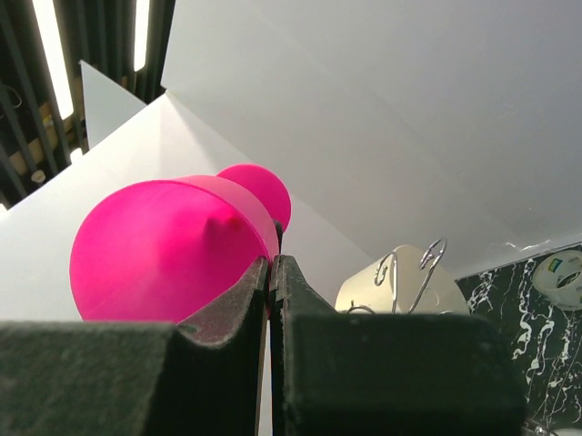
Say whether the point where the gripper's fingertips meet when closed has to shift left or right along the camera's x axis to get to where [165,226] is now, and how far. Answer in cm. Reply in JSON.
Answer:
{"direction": "left", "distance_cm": 5.0}

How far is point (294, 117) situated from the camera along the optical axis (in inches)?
34.47

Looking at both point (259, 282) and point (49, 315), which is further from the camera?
point (49, 315)

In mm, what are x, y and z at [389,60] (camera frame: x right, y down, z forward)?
(183, -300, 663)

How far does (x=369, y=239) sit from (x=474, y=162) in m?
0.398

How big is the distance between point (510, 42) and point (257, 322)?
64.0 cm

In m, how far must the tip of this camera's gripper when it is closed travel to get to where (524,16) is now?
0.594

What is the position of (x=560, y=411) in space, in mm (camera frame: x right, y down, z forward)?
(380, 269, 500)

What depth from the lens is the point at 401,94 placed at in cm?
69.7

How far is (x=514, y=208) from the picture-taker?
735mm

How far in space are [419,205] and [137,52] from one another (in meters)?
2.508

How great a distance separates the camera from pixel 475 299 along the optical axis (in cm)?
81.5

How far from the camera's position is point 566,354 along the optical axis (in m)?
0.551

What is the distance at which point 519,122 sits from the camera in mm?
618

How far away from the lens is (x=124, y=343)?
3.2 cm

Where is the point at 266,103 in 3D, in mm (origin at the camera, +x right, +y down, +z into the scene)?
(-61, -294, 887)

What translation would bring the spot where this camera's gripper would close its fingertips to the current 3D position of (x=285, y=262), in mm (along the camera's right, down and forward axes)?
(6, -2, -18)

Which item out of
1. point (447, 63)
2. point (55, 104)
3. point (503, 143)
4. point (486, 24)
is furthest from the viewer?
point (55, 104)

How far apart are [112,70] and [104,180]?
220.1cm

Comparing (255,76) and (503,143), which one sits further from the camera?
(255,76)

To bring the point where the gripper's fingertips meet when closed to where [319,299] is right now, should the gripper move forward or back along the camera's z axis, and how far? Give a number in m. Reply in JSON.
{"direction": "back", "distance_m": 0.053}

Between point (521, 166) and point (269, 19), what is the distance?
57.4cm

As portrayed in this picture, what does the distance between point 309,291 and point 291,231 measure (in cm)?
92.0

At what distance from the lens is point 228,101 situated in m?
0.949

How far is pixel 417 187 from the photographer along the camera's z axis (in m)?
0.829

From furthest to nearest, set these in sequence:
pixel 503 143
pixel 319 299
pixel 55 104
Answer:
pixel 55 104
pixel 503 143
pixel 319 299

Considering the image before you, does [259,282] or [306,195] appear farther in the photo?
[306,195]
